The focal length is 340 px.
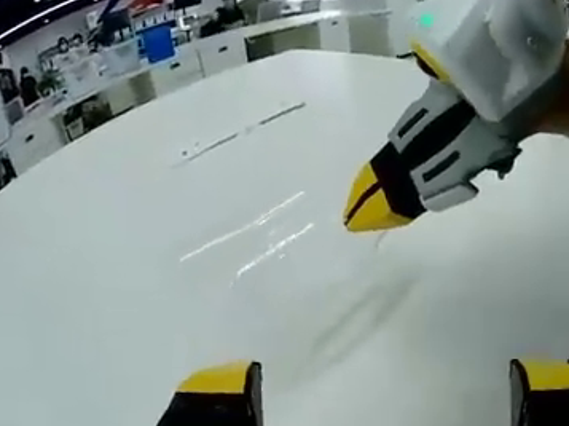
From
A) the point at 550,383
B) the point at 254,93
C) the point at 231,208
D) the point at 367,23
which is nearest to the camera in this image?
the point at 550,383

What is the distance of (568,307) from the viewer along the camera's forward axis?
193mm

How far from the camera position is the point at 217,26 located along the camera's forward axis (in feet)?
11.916

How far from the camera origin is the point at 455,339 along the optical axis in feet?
0.693

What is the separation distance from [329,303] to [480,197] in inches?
8.45

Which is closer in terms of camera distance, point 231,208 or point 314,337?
point 314,337

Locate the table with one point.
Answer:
[70, 302]

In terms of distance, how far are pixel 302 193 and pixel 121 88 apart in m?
4.999

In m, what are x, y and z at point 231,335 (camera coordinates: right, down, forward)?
(-0.047, 0.098, 0.263)

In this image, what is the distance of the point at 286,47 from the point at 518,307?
3.479 metres

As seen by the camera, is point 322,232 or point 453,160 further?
point 322,232

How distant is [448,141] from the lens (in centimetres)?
20.0

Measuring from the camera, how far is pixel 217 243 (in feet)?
1.188

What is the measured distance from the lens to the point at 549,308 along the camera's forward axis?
0.200 metres

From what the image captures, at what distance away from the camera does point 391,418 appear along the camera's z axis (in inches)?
7.05

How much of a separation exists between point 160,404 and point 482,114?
0.290 metres

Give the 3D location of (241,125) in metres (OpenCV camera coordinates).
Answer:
(-0.089, -0.167, 0.644)

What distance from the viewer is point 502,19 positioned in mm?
95
